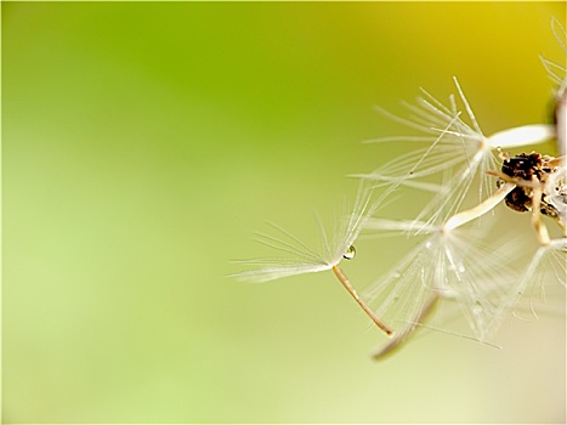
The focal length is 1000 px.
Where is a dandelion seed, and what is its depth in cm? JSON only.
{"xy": [452, 154], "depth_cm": 5.9}
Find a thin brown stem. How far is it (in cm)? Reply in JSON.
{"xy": [408, 330], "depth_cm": 5.8}
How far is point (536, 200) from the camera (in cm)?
5.2
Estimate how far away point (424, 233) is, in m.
0.056
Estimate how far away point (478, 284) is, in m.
0.059
